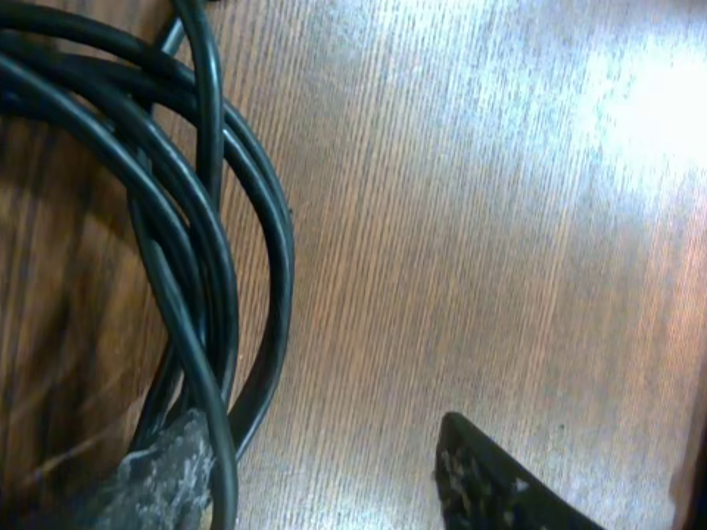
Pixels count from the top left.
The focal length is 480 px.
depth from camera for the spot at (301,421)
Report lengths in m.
0.16
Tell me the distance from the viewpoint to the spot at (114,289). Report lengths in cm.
13
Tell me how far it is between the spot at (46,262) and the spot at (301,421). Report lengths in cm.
9
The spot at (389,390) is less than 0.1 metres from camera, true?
no
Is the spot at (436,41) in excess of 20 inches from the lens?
no
